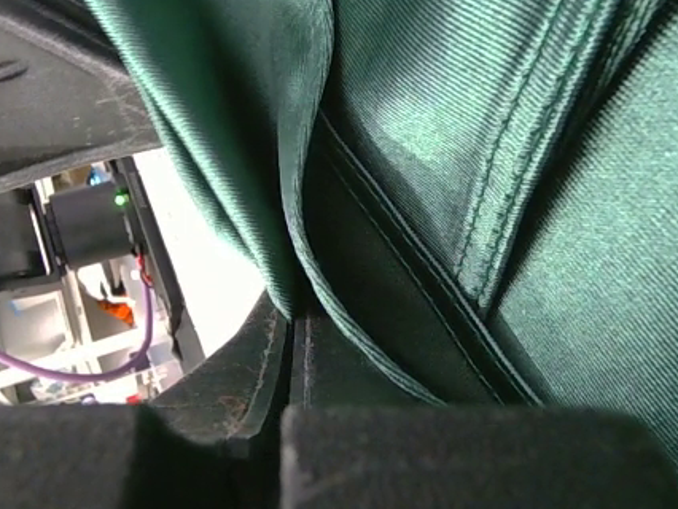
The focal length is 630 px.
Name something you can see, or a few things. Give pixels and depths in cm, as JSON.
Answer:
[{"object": "napkin", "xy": [527, 34], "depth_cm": 7.0}]

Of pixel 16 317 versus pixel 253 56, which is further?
pixel 16 317

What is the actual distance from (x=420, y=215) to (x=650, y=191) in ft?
0.14

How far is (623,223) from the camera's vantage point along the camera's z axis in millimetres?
70

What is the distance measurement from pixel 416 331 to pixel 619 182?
0.142 ft

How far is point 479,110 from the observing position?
3.20 inches

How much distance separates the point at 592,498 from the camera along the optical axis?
3.2cm

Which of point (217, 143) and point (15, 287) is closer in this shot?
point (217, 143)

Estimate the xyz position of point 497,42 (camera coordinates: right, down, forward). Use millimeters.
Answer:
(19, -26, 74)

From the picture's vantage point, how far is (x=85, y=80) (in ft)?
0.41

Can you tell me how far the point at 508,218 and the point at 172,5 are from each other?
0.08 metres

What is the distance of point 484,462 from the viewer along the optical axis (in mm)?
33

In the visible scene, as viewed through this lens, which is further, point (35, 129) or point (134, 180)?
point (134, 180)

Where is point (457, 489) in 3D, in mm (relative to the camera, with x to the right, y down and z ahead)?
(6, 12, 32)

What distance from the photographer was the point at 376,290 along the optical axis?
0.11 meters

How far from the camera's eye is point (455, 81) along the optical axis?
0.08 metres

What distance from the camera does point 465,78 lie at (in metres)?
0.08

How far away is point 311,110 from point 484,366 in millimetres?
54
